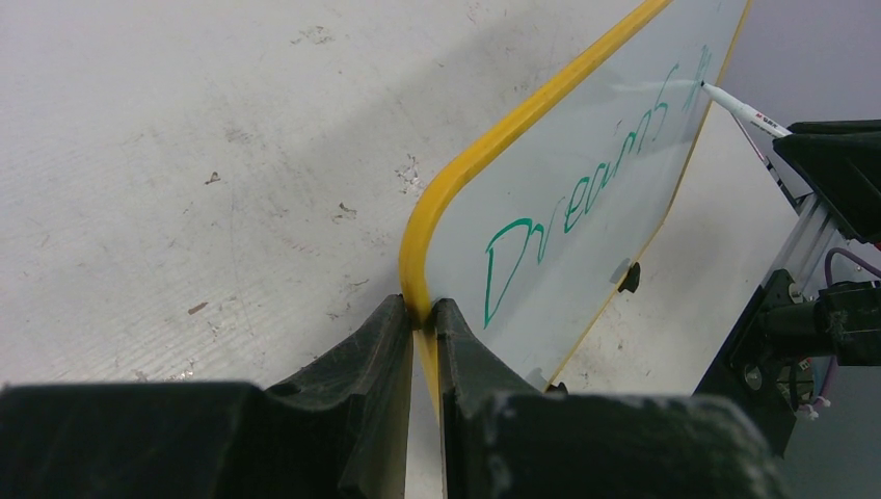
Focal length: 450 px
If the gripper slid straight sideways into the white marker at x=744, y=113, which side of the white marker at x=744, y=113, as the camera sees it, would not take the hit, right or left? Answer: right
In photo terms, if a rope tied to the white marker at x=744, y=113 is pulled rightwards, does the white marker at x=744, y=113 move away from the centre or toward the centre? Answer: away from the centre
